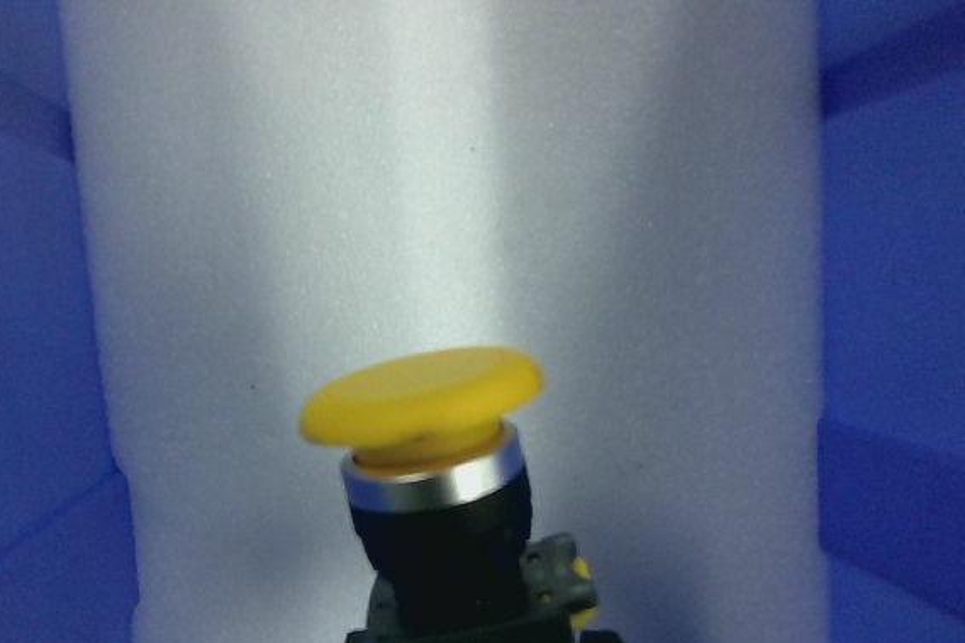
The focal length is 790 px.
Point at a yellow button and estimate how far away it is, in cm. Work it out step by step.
Pixel: (419, 409)
Edges: (303, 437), (542, 384)
Size in pixels = √((542 - 303)² + (437 - 384)²) = 245 px
Real size ≈ 4.4 cm
Distance from the camera = focal length · real size / size in pixels = 790 · 4.4 / 245 = 14.2 cm
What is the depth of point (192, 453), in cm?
19.8
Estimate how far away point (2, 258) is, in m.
0.154
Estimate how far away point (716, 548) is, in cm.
21.0
